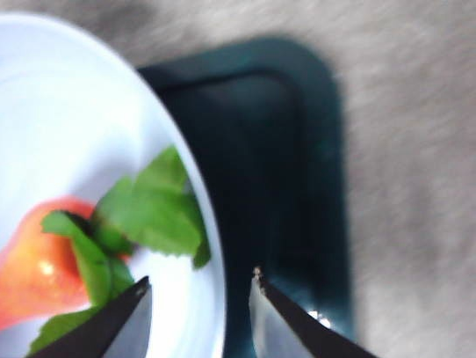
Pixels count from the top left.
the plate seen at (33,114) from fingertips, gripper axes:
left 7.8 cm, up 4.7 cm, forward 8.3 cm
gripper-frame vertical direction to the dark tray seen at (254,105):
up
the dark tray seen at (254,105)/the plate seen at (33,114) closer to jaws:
the dark tray
